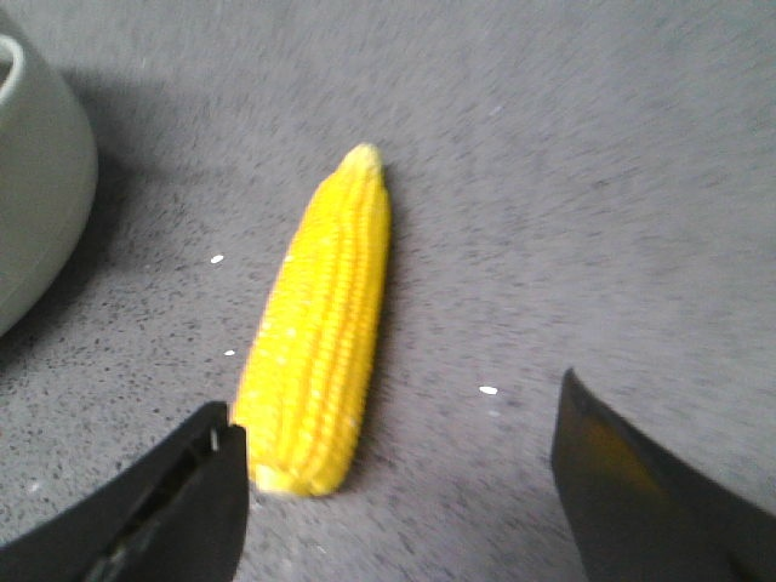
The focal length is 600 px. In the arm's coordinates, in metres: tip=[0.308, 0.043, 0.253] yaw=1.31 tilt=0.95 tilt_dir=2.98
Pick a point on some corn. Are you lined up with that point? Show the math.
Corn: at (308, 369)
Where the gripper would land if lowered vertically: (452, 562)
Offset right in the image: about -0.049 m
Offset up in the image: about 0.064 m
Image right, in the arm's axes = (cos(yaw), sin(yaw)) = (cos(1.31), sin(1.31)) = (0.258, 0.966)
Image up, in the arm's axes = (-sin(yaw), cos(yaw)) = (-0.966, 0.258)
Move = offset right * image right + offset up * image up = -0.049 * (0.258, 0.966) + 0.064 * (-0.966, 0.258) = (-0.074, -0.031) m
Goal = tip + move = (0.308, 0.043) + (-0.074, -0.031) = (0.234, 0.012) m
Length of the move = sqrt((-0.074)^2 + (-0.031)^2) = 0.080 m
Lined up (within 0.02 m)? 0.080 >= 0.02, so no
